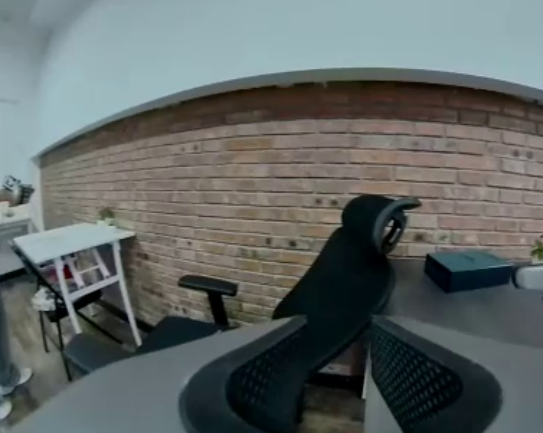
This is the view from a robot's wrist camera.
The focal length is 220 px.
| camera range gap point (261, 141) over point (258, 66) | 17 centimeters |
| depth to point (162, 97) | 93 centimeters |
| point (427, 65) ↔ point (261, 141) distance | 67 centimeters |
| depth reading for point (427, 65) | 47 centimeters |
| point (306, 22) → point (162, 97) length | 69 centimeters |
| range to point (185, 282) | 88 centimeters |
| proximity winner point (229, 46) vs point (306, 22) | Point (306, 22) |
